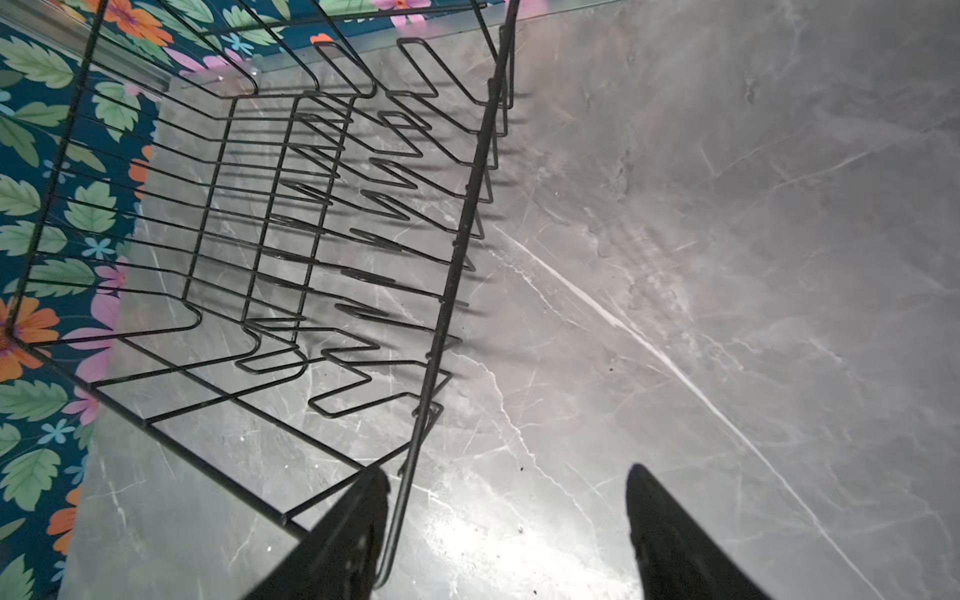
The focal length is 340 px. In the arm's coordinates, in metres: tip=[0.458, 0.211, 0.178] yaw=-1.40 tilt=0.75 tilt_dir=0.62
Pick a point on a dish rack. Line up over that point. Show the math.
Dish rack: at (338, 148)
Where the gripper would land: (583, 406)
Offset right in the image ≈ -0.233 m
Offset up in the image ≈ 0.231 m
Image right, in the arm's axes = (cos(yaw), sin(yaw)) = (cos(-1.40), sin(-1.40)) = (0.170, -0.985)
Image up, in the arm's axes = (-sin(yaw), cos(yaw)) = (0.985, 0.170)
Move = offset right * image right + offset up * image up = -0.233 * (0.170, -0.985) + 0.231 * (0.985, 0.170) = (0.188, 0.269) m
New position = tip + move = (0.458, 0.211) + (0.188, 0.269) = (0.646, 0.480) m
Length of the move = sqrt(0.188^2 + 0.269^2) = 0.328 m
Lined up to begin with (within 0.02 m)? 0.328 >= 0.02, so no
